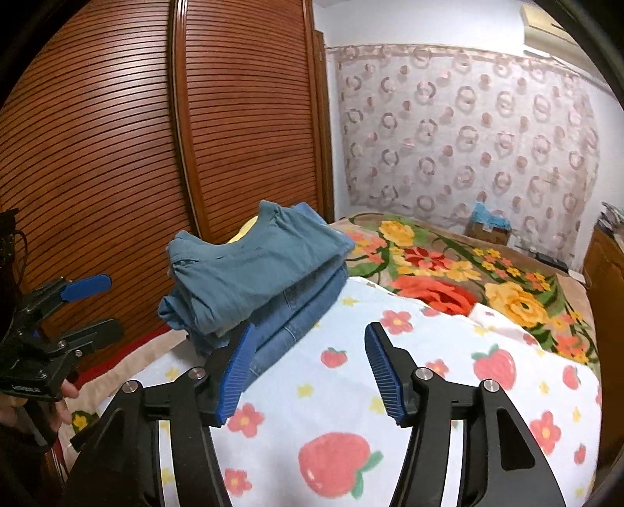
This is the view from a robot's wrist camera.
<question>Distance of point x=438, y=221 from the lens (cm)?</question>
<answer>183.1 centimetres</answer>
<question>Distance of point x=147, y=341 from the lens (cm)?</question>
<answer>76.9 centimetres</answer>
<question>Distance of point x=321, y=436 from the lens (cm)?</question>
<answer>23.4 centimetres</answer>
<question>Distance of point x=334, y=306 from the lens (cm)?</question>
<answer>42.3 centimetres</answer>
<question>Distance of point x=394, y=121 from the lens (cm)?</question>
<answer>166.1 centimetres</answer>
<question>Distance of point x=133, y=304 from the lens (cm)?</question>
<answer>70.0 centimetres</answer>
